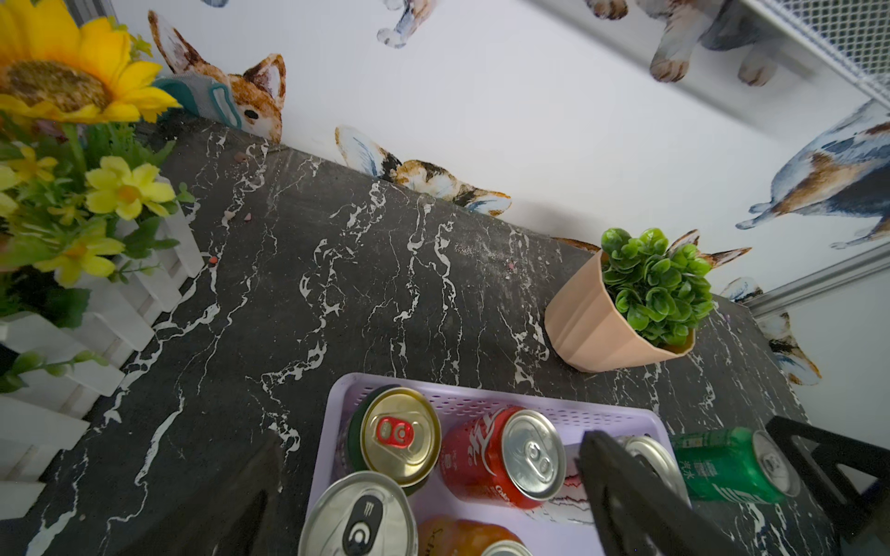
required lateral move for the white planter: left
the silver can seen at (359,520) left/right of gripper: left
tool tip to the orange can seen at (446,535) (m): 0.177
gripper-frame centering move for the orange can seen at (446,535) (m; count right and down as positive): [0.008, 0.168]
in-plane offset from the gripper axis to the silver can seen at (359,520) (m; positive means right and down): [-0.038, 0.085]
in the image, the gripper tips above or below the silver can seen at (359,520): above
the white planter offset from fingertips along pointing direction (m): 0.142
